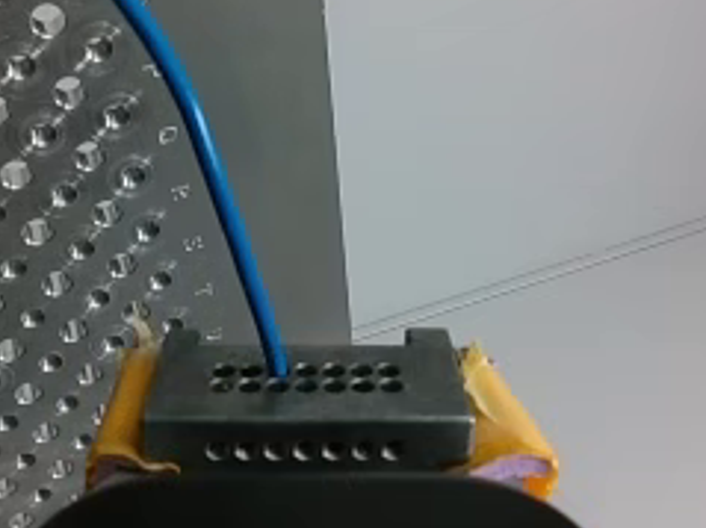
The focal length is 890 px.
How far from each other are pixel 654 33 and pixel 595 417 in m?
0.50

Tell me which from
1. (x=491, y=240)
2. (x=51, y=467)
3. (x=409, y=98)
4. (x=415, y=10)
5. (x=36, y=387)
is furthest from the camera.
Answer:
(x=491, y=240)

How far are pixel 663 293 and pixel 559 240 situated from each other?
0.16 m

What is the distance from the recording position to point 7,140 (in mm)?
230

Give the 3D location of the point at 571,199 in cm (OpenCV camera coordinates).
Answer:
(31.5, -9.4, 131.4)

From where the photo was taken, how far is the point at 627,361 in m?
1.22

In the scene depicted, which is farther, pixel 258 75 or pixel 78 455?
pixel 78 455

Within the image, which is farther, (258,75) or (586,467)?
(586,467)

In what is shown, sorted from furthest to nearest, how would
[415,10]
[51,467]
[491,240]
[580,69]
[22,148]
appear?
1. [491,240]
2. [580,69]
3. [415,10]
4. [51,467]
5. [22,148]

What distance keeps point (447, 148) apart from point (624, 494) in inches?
18.59

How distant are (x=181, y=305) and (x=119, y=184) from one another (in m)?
0.05

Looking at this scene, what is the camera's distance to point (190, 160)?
0.26 m

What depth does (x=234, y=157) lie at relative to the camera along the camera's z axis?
26.1 cm

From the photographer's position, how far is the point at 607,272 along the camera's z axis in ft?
4.49

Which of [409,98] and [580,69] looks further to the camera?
[580,69]

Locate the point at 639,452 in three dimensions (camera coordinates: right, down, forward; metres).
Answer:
(0.340, 0.225, 1.095)

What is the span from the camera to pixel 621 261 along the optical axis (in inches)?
54.50

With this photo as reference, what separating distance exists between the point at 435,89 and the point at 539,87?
0.491ft

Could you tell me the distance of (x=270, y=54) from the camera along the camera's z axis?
0.24m

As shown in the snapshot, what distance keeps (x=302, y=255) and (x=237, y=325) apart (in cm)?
3.4

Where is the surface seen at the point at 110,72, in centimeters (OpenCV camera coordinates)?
(-6.4, -5.1, 23.0)

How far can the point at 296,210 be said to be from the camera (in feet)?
0.92

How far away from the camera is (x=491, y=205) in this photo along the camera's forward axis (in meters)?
1.27
